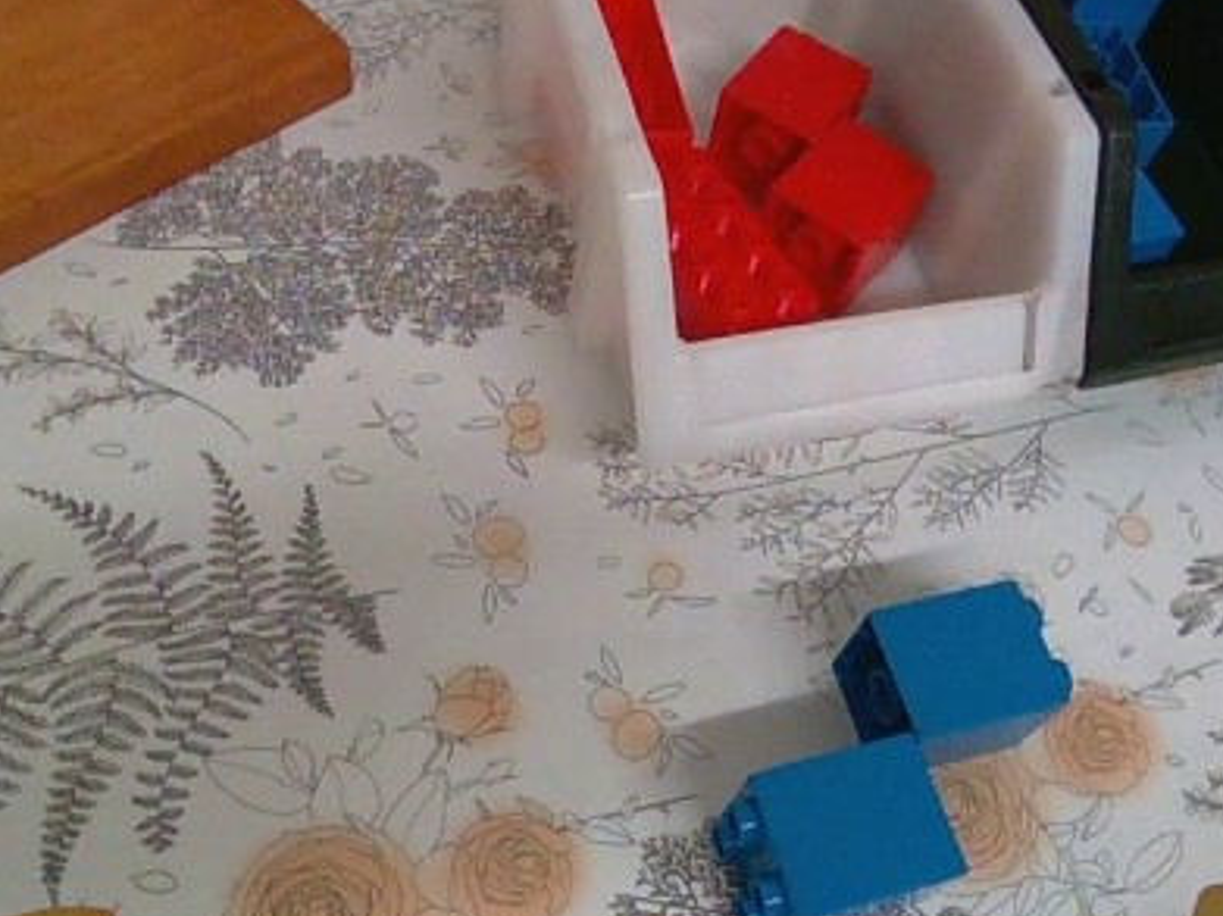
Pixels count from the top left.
**Is the blue lego at (833, 833) over 10 millimetres across? Answer yes or no.**
yes

**In screen terms, is the red lego at (799, 89) up or down from the blue lego at (833, 833)?**
up

